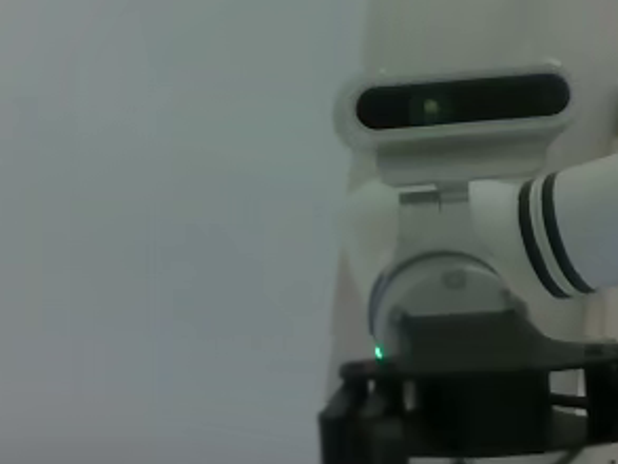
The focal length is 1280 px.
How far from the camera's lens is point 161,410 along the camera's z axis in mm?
924

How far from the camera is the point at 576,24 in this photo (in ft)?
6.218

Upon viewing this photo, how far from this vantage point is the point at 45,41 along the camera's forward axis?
888 millimetres

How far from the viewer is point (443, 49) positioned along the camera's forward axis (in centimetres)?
189.1

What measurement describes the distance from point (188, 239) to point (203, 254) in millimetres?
15

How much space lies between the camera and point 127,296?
0.914 m

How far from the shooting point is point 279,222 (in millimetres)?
921

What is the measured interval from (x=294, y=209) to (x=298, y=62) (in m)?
0.106

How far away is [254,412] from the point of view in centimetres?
93.2

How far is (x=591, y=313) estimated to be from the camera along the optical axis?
6.251 feet

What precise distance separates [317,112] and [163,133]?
111 millimetres

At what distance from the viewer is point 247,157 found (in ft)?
2.996

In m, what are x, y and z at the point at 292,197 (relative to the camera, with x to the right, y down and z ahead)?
(-0.012, -0.025, 0.920)

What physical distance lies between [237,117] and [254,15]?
73 millimetres

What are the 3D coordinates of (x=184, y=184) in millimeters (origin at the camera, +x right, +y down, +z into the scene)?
(-88, -34, 910)

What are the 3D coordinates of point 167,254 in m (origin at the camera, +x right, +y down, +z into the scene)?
(-0.101, 0.016, 0.914)

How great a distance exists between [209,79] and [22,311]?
0.210 meters

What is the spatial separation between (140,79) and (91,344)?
7.55 inches
